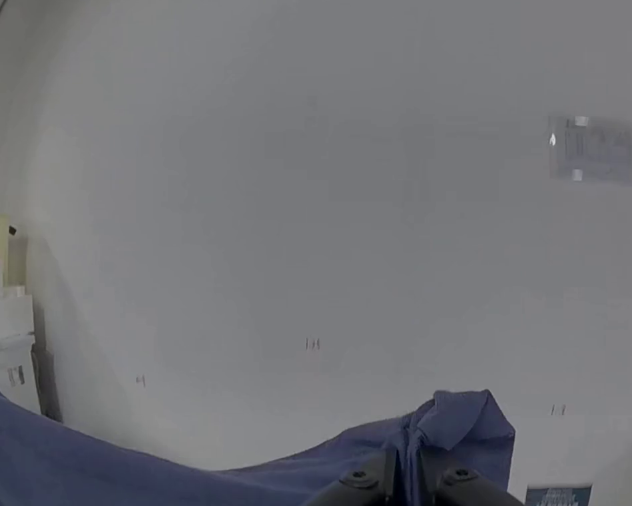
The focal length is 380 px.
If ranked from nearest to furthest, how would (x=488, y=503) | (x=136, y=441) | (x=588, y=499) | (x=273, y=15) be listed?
(x=488, y=503) < (x=588, y=499) < (x=273, y=15) < (x=136, y=441)

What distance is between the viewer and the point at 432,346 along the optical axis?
0.83 metres

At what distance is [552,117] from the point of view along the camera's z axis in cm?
74.2

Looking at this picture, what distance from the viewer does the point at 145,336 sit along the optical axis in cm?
116.8

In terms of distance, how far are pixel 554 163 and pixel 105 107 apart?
1.55 m

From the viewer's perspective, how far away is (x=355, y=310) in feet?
2.96

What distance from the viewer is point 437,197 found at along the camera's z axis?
0.84 m

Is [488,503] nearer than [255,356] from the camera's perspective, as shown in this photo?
Yes

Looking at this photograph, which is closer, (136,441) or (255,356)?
(255,356)

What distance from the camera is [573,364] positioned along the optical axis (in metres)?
0.70

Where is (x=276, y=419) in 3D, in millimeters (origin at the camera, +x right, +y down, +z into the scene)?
(-124, 445, 974)

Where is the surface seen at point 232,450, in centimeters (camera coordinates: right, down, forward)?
(-27.6, 57.1, 103.0)

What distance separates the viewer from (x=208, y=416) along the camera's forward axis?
106.4 centimetres

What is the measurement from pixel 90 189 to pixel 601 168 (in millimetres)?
1648

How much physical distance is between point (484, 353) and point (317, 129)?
0.69 metres

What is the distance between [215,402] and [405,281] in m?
0.66

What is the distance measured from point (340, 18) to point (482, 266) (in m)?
0.79

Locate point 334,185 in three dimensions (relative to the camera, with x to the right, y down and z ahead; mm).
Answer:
(41, -167, 935)

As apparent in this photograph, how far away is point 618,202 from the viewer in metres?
0.67

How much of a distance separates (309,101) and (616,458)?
1.23 metres

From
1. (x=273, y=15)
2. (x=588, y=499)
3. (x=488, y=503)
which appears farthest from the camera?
(x=273, y=15)

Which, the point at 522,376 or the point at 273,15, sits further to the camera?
the point at 273,15

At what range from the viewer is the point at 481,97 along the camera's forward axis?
0.81 m
